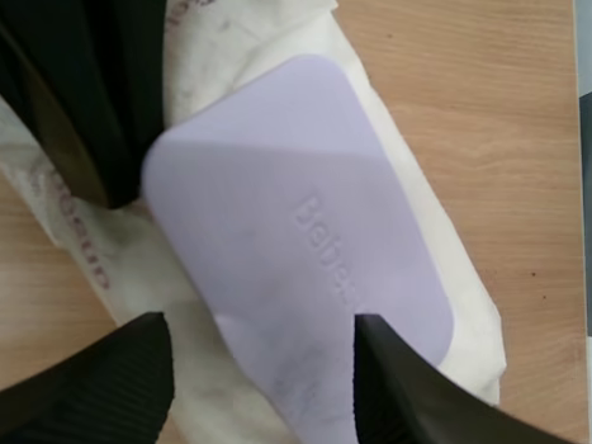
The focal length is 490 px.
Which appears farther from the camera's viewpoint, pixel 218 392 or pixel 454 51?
pixel 454 51

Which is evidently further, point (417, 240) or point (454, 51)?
point (454, 51)

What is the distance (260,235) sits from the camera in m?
0.125

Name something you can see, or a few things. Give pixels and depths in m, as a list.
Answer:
- lid (303, 246): 0.131 m

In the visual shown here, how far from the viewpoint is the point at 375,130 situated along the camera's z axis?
151 millimetres

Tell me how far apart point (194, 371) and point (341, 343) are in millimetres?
43

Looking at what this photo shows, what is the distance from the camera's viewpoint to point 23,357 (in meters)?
0.179

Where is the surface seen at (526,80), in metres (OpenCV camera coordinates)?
(0.135, -0.083, 0.278)

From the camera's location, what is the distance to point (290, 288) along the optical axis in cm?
12.9

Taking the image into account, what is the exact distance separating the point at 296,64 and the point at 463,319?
103 mm

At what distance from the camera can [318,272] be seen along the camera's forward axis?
0.437ft

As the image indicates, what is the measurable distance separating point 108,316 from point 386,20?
7.44 inches

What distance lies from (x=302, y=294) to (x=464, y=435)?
6.7 cm

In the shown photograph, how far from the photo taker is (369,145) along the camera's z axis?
0.479 feet

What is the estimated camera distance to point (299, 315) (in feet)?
0.423

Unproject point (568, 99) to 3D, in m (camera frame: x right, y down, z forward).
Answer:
(0.167, -0.075, 0.289)

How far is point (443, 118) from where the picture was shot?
0.835ft

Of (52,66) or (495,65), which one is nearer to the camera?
(52,66)
